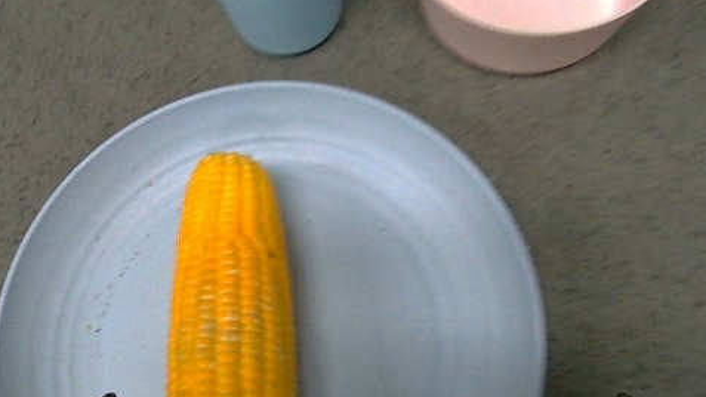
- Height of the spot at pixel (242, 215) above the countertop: 5 cm
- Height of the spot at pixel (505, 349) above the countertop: 2 cm
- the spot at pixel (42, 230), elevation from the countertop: 3 cm
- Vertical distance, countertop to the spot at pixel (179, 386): 5 cm
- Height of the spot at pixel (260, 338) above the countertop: 5 cm
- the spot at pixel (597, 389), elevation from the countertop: 0 cm
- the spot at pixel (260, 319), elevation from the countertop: 5 cm
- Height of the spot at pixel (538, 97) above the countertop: 0 cm
